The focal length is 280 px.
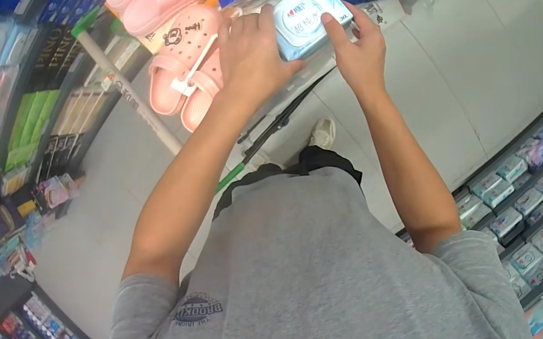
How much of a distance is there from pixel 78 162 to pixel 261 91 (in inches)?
69.08

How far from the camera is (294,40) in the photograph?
0.367 meters

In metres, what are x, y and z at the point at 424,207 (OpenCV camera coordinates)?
(0.200, 0.044, 0.327)

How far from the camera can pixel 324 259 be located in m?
0.256

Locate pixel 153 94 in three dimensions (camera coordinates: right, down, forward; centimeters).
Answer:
(-20.8, -13.9, 45.6)

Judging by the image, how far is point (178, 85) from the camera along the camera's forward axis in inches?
15.91

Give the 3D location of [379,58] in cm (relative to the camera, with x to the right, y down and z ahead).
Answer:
(13.5, -14.6, 32.1)

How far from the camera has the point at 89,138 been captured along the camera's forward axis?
4.895ft

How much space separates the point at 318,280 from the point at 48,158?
169.7 cm

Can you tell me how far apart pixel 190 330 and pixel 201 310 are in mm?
23

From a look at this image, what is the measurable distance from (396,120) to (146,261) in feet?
1.149

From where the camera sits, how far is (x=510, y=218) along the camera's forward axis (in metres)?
0.858

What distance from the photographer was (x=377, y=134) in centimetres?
35.4

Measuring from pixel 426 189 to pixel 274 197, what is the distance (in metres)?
0.215

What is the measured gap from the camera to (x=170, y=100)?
0.455 m

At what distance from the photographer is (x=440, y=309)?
17.7cm

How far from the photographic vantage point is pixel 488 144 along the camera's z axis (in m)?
1.173

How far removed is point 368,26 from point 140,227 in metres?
0.378
